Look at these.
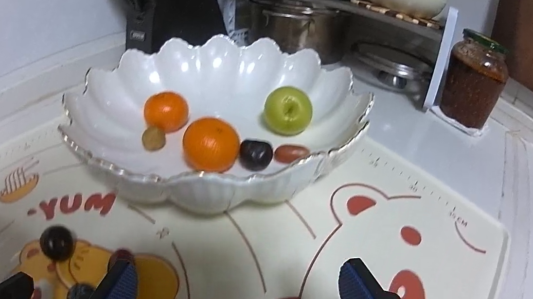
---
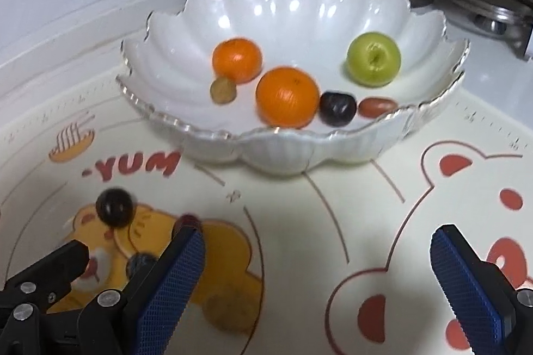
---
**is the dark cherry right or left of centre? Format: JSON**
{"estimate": "left"}

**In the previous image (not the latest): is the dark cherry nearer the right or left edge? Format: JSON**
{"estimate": "left"}

